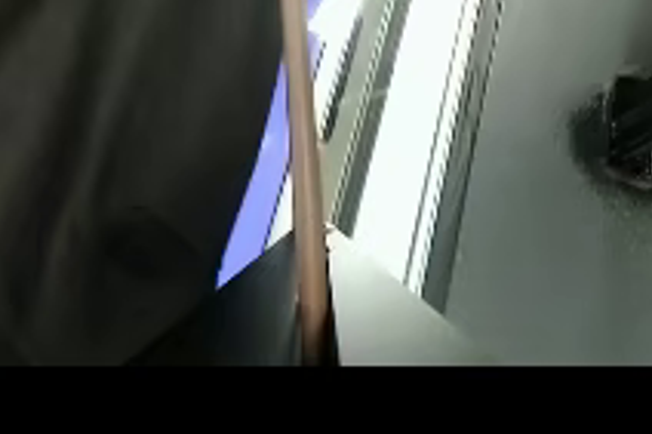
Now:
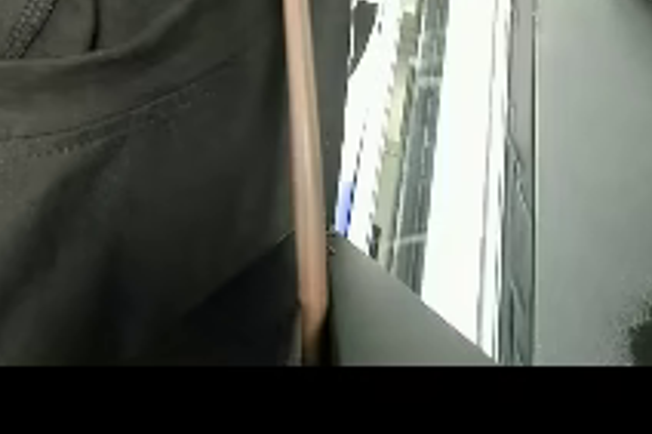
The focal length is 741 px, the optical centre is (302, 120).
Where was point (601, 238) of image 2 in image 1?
[561, 41]
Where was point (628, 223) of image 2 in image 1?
[590, 31]
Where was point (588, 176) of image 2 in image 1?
out of view
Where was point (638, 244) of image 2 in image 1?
[595, 49]
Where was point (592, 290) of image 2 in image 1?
[545, 84]
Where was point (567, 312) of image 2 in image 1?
[519, 99]
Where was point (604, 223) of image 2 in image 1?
[566, 28]
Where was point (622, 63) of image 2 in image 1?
out of view
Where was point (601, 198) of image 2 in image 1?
[567, 7]
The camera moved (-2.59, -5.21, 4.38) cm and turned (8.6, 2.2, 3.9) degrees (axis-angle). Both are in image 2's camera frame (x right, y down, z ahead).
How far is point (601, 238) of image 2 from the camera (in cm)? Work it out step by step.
Match in image 1: (561, 41)
Lens distortion: small
Without the rotation = (561, 41) rotated by (-8.6, -2.2, -3.9) degrees = (526, 137)
Disparity in y = 137 - 238 = -101 px
Pixels from centre = 137 - 120 = 17 px
Depth = (focal length × move down - pixels from centre × move ahead) / disparity = (741 × (-5.21) - 17 × 4.38) / (-101) = (-3860.61 - 74.46) / (-101) = -3935.07 / (-101) = 39.0 cm
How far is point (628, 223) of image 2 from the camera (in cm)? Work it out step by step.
Match in image 1: (590, 31)
Lens distortion: small
Without the rotation = (590, 31) rotated by (-8.6, -2.2, -3.9) degrees = (553, 125)
Disparity in y = 125 - 223 = -98 px
Pixels from centre = 125 - 120 = 5 px
Depth = (focal length × move down - pixels from centre × move ahead) / disparity = (741 × (-5.21) - 5 × 4.38) / (-98) = (-3860.61 - 21.9) / (-98) = -3882.51 / (-98) = 39.6 cm
